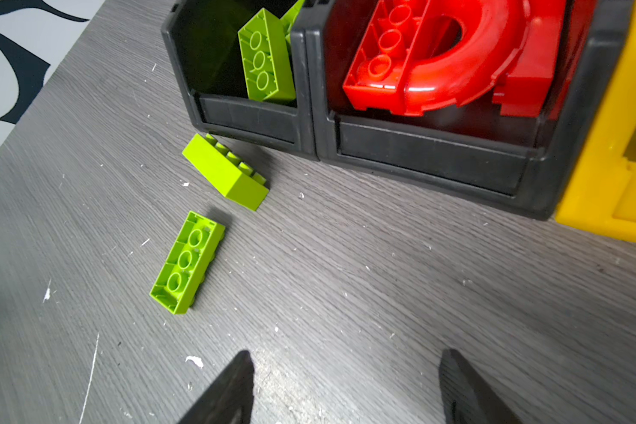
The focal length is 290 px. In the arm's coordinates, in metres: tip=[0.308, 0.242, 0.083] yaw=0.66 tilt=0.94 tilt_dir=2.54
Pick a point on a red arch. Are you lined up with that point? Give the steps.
Red arch: pixel (467, 29)
Going straight down, the gripper lands at: (396, 350)
Gap right in the image ≈ 0.061 m
Gap up in the image ≈ 0.147 m
Image right, in the arm's axes = (cos(yaw), sin(yaw)) = (cos(0.66), sin(0.66)) = (0.790, 0.613)
Image up, in the arm's axes = (-sin(yaw), cos(yaw)) = (-0.613, 0.790)
Move = gap right * image right + gap up * image up = 0.061 * (0.790, 0.613) + 0.147 * (-0.613, 0.790) = (-0.042, 0.154) m
Goal = tip + move = (0.308, 0.242) + (-0.042, 0.154) = (0.266, 0.396) m
Distance to move = sqrt((-0.042)^2 + 0.154^2) = 0.160 m
Lined up (within 0.02 m)? 0.160 >= 0.02, so no
